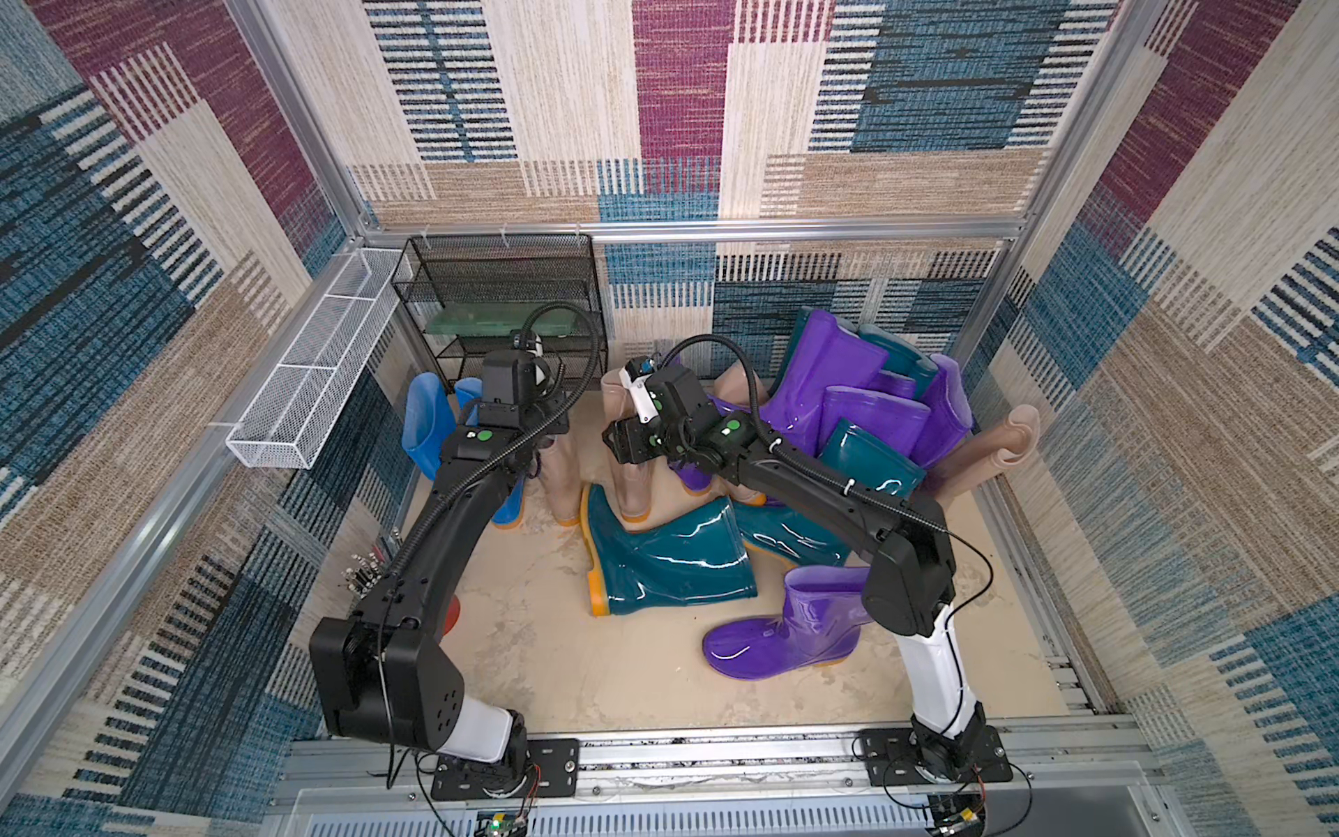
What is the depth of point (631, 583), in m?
0.870
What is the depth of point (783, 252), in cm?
102.6
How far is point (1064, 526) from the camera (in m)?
0.923
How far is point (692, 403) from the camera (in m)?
0.654
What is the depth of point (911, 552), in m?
0.510
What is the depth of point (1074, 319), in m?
0.874
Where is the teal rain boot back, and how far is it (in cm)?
(901, 356), 92.5 cm
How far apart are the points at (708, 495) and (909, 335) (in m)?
0.588
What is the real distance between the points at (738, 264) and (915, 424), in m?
0.458
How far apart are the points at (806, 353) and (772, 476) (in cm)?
38.7
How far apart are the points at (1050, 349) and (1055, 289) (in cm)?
10.4
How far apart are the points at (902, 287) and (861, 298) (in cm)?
8.1
